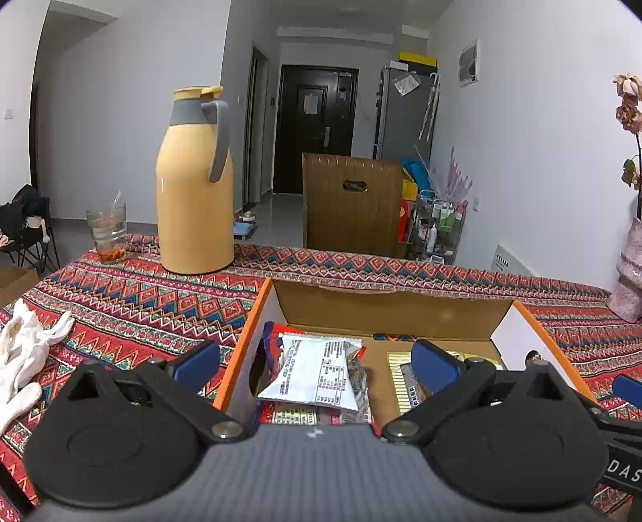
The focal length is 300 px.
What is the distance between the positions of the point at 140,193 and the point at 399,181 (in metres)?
2.621

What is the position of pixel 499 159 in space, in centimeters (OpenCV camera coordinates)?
(103.5, -61.8, 139.3)

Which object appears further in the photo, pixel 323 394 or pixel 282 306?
pixel 282 306

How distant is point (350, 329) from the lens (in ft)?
1.213

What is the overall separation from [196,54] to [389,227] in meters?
2.388

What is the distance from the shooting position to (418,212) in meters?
2.059

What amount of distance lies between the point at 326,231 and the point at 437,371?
100.0cm

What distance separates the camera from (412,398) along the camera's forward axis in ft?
0.888

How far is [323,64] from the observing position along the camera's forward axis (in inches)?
150.49

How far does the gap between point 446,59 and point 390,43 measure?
6.106 feet

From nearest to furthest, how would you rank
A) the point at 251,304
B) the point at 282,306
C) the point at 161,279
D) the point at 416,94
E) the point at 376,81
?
the point at 282,306 < the point at 251,304 < the point at 161,279 < the point at 416,94 < the point at 376,81

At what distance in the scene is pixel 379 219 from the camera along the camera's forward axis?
1116mm

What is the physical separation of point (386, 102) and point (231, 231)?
105.52 inches

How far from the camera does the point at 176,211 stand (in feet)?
1.432

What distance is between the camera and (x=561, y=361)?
22.7 cm

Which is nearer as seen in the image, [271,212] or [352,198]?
[352,198]

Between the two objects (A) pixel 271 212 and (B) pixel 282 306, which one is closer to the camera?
(B) pixel 282 306

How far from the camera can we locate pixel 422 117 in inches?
101.23

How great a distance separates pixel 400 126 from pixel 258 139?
74.31 inches

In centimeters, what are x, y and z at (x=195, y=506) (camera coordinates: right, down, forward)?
(-2.0, 3.9, 3.5)

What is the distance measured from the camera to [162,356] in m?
0.297

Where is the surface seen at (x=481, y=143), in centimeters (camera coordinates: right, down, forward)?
(106.3, -80.8, 160.8)

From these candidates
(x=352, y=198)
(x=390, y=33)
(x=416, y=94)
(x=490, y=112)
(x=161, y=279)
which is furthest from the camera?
(x=390, y=33)
